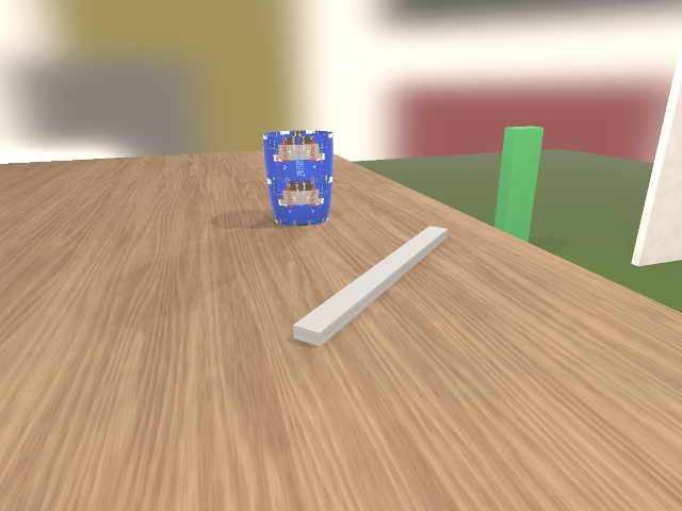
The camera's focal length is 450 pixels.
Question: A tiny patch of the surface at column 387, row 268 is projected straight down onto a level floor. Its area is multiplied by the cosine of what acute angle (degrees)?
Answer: roughly 1°

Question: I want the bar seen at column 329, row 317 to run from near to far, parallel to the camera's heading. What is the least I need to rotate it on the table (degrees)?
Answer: roughly 31°

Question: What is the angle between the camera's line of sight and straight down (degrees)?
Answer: roughly 70°

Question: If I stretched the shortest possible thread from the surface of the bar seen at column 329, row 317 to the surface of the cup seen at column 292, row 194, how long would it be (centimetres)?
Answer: roughly 13.4 cm

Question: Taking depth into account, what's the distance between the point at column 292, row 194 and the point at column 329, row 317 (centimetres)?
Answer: roughly 26.3 cm

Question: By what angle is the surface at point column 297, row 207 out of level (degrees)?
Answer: roughly 82°

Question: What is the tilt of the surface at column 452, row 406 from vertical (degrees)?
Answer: roughly 90°

